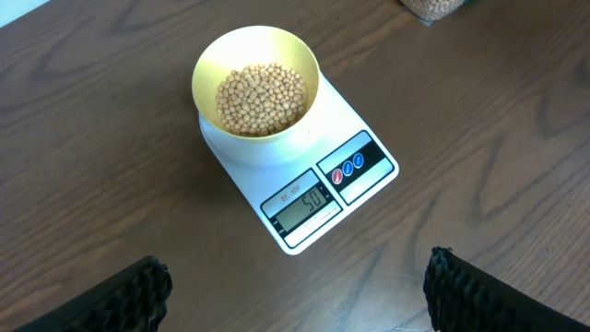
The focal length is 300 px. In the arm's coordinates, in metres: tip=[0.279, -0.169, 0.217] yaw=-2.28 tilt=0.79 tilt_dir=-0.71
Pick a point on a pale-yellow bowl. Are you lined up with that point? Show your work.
Pale-yellow bowl: at (209, 66)
Spot straight below the gripper: (295, 270)
Error right in the picture ~ -0.086 m
Error up in the picture ~ 0.190 m
Picture right, in the arm's axes = (cos(yaw), sin(yaw)) = (cos(-2.28), sin(-2.28)) = (-0.651, -0.759)
Picture up, in the arm's axes = (-sin(yaw), cos(yaw)) = (0.759, -0.651)
Move = error right * picture right + error up * picture up = -0.086 * (-0.651, -0.759) + 0.190 * (0.759, -0.651) = (0.200, -0.058) m
Target = tip + move = (0.279, -0.169) + (0.200, -0.058) = (0.479, -0.227) m
Length of the move = sqrt(0.200**2 + (-0.058)**2) = 0.208 m
Lined up (within 0.02 m)? 0.208 >= 0.02, so no
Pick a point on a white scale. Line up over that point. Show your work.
White scale: at (359, 166)
Spot straight below the gripper: (295, 270)
Error right in the picture ~ 0.068 m
Error up in the picture ~ 0.105 m
Picture right, in the arm's axes = (cos(yaw), sin(yaw)) = (cos(-2.28), sin(-2.28)) = (-0.651, -0.759)
Picture up, in the arm's axes = (-sin(yaw), cos(yaw)) = (0.759, -0.651)
Move = error right * picture right + error up * picture up = 0.068 * (-0.651, -0.759) + 0.105 * (0.759, -0.651) = (0.035, -0.120) m
Target = tip + move = (0.279, -0.169) + (0.035, -0.120) = (0.314, -0.289) m
Length of the move = sqrt(0.035**2 + (-0.120)**2) = 0.125 m
Lined up before moving (within 0.02 m)? 0.125 >= 0.02, so no
